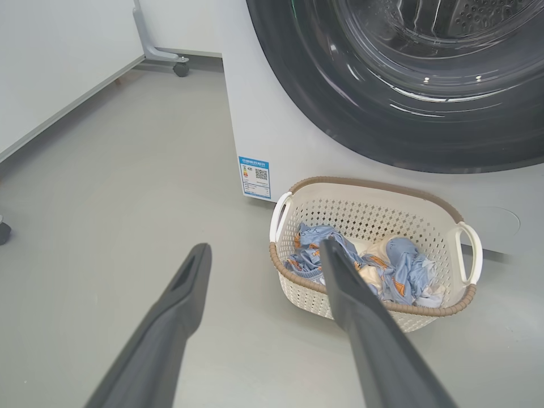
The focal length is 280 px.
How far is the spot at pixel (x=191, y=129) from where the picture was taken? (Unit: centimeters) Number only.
85.9

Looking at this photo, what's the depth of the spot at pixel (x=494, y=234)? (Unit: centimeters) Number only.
51.8

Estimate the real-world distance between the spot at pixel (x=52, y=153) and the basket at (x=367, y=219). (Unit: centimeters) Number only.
89.4

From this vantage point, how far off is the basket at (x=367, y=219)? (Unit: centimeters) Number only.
55.4

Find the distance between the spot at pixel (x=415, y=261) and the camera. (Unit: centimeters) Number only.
46.1

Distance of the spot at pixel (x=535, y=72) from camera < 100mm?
no

